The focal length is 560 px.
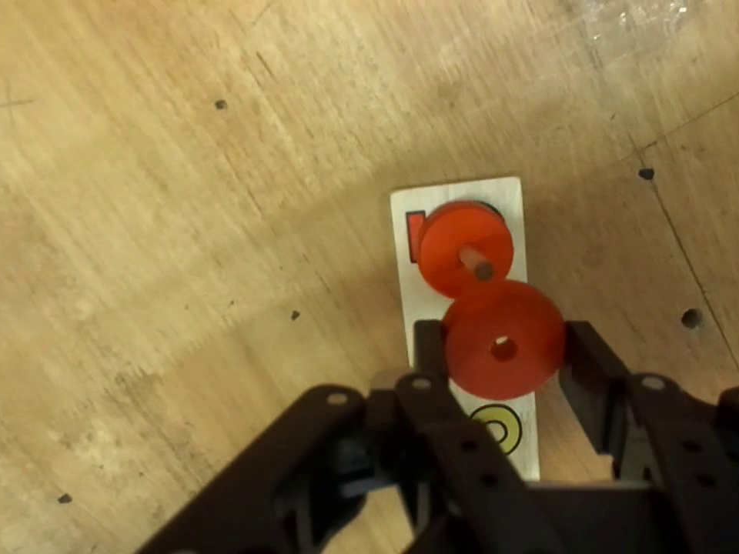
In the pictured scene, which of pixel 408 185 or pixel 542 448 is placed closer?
pixel 408 185

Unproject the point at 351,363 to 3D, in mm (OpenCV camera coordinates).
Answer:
(-8, 39, 256)

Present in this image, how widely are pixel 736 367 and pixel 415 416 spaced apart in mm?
212

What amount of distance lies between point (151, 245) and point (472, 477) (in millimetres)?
198

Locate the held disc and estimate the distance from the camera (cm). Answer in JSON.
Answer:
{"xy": [511, 378], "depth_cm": 16.3}

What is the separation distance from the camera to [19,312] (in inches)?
10.07

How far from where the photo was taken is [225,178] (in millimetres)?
239

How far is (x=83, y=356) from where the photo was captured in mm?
260

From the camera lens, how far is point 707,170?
232 millimetres

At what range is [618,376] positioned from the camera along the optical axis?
128 millimetres

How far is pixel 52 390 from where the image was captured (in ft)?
0.865

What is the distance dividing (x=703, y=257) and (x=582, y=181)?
65mm

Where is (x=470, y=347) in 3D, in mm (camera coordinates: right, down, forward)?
(30, 21, 163)

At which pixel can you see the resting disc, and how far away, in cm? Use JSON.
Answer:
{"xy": [446, 238], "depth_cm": 22.2}

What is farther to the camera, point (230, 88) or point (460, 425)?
point (230, 88)

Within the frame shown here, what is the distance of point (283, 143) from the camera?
9.27 inches

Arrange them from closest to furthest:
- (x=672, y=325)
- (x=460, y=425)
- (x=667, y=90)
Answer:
(x=460, y=425) < (x=667, y=90) < (x=672, y=325)

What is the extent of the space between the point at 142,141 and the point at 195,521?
189 mm

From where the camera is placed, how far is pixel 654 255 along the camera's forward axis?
241mm
